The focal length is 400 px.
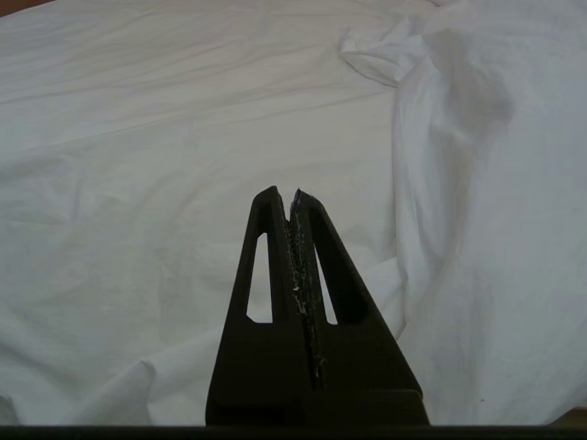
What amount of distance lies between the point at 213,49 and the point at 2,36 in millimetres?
456

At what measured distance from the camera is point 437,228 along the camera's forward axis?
353 millimetres

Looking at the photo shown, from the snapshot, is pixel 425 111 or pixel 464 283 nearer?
pixel 464 283

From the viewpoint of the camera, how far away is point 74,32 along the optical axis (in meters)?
0.785

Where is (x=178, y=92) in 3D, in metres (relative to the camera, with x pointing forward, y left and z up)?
(0.493, 0.149, 0.163)

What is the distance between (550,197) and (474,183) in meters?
0.055

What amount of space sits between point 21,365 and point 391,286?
36.7cm

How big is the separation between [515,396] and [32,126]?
0.515m

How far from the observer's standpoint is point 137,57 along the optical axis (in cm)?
64.7

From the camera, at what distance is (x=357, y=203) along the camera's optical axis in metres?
0.383

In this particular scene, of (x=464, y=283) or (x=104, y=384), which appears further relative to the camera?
(x=104, y=384)

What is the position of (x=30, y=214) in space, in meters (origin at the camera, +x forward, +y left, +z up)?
(0.366, 0.259, 0.006)

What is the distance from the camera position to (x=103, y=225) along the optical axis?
0.366m

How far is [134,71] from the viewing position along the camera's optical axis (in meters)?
0.584

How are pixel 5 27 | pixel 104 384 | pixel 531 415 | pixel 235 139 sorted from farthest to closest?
pixel 5 27 → pixel 235 139 → pixel 104 384 → pixel 531 415

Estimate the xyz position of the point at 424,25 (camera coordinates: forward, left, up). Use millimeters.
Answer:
(673, -216, 325)

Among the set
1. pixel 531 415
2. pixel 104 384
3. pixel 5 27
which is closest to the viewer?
pixel 531 415

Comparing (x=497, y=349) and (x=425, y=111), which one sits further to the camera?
(x=425, y=111)

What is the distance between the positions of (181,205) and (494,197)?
273 millimetres

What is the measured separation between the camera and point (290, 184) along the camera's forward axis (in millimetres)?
385

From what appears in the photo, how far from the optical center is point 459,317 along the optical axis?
12.17 inches

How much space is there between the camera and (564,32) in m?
0.527

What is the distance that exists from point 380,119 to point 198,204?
21.6 centimetres
